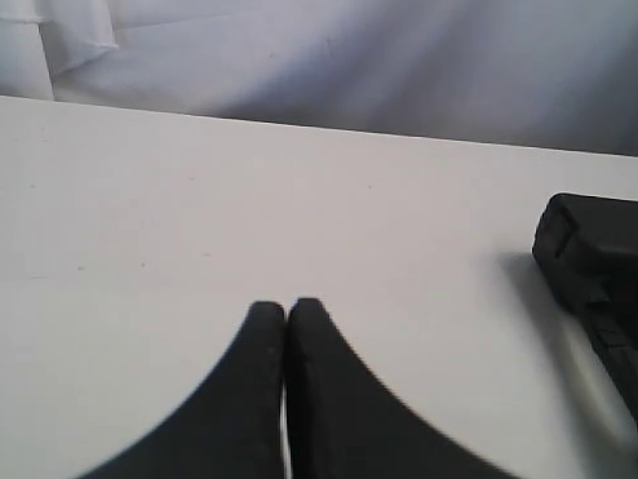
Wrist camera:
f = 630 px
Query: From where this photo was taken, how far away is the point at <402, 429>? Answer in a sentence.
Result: The estimated depth of the point at <402, 429> from the camera is 76 millimeters.
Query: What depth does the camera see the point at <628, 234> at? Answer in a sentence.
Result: The point at <628, 234> appears at a camera distance of 447 millimeters.
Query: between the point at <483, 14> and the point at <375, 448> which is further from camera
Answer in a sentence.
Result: Of the point at <483, 14> and the point at <375, 448>, the camera is farther from the point at <483, 14>.
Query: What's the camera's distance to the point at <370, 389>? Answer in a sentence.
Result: The distance from the camera to the point at <370, 389> is 86 millimeters.
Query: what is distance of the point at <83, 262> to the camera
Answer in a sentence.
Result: Measured from the camera, the point at <83, 262> is 452 millimeters away.
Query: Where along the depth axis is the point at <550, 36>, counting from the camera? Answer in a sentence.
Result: The estimated depth of the point at <550, 36> from the camera is 823 millimeters.
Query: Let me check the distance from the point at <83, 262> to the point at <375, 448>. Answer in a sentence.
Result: The segment joining the point at <83, 262> and the point at <375, 448> has a length of 421 millimeters.
